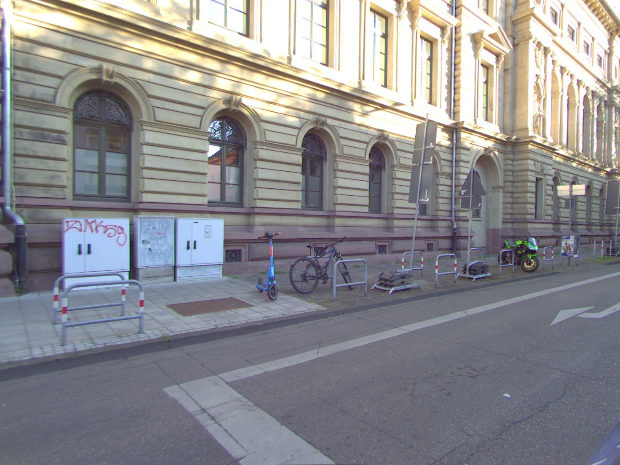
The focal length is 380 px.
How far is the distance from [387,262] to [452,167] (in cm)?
599

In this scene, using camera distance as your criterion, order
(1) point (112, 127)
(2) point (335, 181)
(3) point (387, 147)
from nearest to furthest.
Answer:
(1) point (112, 127) → (2) point (335, 181) → (3) point (387, 147)

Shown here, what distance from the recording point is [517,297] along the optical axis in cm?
806

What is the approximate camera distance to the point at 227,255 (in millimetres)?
10456

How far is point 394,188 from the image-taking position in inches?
572

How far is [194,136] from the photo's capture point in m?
9.72

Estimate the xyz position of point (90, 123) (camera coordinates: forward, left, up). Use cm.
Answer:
(885, 495, 238)

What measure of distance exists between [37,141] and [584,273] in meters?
15.8

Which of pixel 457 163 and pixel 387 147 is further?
pixel 457 163

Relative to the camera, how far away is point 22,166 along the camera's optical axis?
25.1 ft

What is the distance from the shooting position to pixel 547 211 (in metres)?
20.3

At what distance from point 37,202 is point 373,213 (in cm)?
1002

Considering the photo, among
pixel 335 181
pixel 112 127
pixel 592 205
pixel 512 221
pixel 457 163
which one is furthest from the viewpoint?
pixel 592 205

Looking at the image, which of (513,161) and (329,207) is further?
(513,161)

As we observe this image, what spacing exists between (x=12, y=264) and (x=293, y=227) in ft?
21.6

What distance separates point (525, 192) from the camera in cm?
1911

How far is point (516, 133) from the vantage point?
18840mm

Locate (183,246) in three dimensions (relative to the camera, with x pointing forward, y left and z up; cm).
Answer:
(895, 290, -31)

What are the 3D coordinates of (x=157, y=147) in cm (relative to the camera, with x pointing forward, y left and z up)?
(917, 358, 192)

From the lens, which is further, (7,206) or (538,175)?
(538,175)

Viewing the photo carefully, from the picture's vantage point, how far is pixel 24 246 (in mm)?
7396

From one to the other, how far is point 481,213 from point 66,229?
696 inches

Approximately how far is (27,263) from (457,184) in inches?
605
